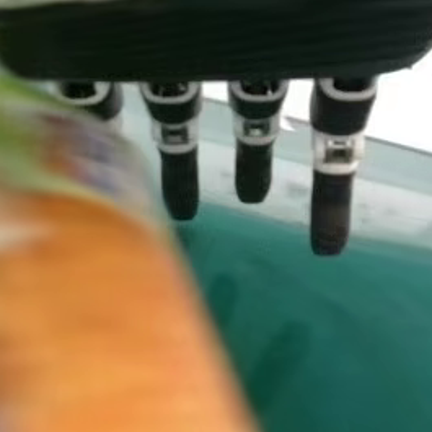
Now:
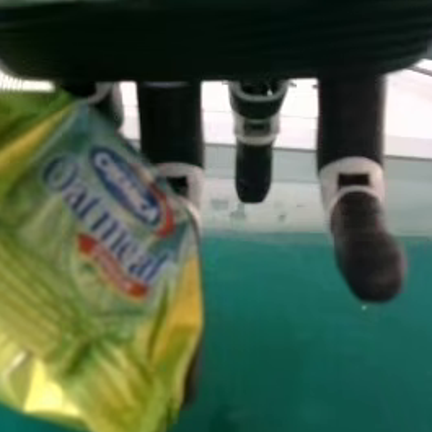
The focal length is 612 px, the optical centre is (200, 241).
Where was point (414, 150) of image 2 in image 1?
out of view
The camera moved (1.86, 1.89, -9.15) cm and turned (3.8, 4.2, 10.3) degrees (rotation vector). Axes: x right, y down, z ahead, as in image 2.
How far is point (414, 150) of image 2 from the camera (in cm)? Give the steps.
Same point in image 1: out of view, so can't triangulate
Estimated depth ~ 58.0 cm
